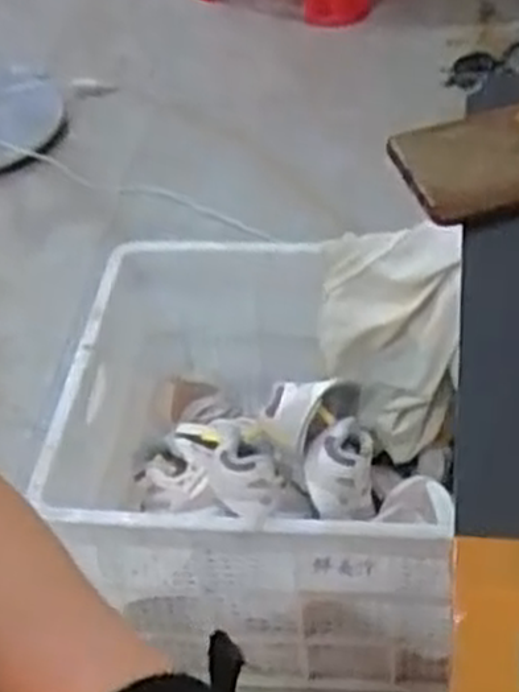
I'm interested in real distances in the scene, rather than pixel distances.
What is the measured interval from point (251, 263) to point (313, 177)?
22.80 inches

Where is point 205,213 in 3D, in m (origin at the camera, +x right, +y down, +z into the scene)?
(-0.085, -0.213, 1.758)

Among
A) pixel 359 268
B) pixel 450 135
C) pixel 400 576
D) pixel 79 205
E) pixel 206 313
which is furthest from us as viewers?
pixel 79 205

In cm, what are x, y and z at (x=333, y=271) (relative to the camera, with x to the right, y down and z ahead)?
(8.3, -8.2, 119.2)

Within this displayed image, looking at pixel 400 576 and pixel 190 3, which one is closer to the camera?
pixel 400 576

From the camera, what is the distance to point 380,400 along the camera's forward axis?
120.7 cm

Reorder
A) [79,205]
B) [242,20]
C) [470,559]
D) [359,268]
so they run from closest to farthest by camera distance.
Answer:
[470,559], [359,268], [79,205], [242,20]

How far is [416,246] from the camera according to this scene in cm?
113.4

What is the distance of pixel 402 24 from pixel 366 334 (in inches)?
43.48

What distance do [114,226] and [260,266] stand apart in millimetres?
621

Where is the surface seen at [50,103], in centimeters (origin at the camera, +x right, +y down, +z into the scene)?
(-36.9, -42.9, 198.7)

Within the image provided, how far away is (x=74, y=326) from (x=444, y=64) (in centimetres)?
93.5

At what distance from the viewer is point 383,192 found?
1704mm

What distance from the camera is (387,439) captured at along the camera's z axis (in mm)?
1208

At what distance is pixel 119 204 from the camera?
180.7 centimetres

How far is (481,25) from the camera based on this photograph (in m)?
2.049

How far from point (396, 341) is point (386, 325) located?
0.85 inches

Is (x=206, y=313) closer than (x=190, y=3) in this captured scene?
Yes

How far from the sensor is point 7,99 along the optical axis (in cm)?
199.0

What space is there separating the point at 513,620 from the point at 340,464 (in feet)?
2.460

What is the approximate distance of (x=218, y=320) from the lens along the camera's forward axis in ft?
4.256

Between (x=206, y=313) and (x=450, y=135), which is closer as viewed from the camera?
(x=450, y=135)

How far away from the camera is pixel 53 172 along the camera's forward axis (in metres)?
1.857
